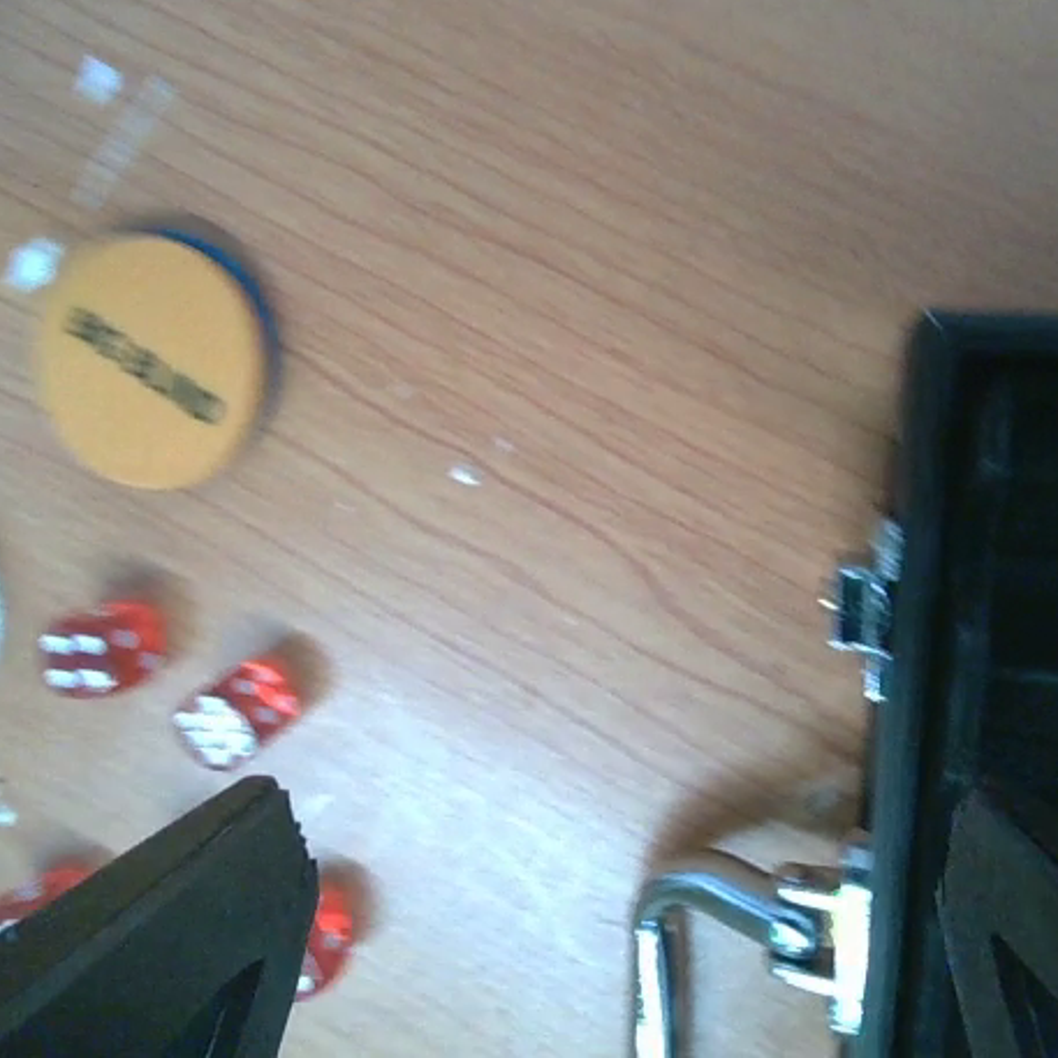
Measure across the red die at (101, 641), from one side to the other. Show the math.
Actual span ≈ 1.6 cm
Opposite edges: (91, 612), (117, 689)
Apparent span = √((117 − 91)² + (689 − 612)²) = 81 px
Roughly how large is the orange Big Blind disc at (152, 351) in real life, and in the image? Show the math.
Actual span ≈ 4.8 cm
Opposite edges: (152, 237), (152, 487)
Apparent span = 487 − 237 = 250 px
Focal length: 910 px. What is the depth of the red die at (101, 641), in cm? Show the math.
Depth = focal length × actual span ÷ apparent span = 910 × 1.6 ÷ 81 = 18.0 cm
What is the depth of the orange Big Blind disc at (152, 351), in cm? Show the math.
Depth = focal length × actual span ÷ apparent span = 910 × 4.8 ÷ 250 = 17.5 cm
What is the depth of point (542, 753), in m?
0.179
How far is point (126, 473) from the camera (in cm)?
17.9
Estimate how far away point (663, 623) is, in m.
0.172
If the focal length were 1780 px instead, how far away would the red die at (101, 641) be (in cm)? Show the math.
Depth = focal length × actual span ÷ apparent span = 1780 × 1.6 ÷ 81 = 35.2 cm
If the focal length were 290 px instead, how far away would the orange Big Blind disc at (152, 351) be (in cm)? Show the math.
Depth = focal length × actual span ÷ apparent span = 290 × 4.8 ÷ 250 = 5.6 cm
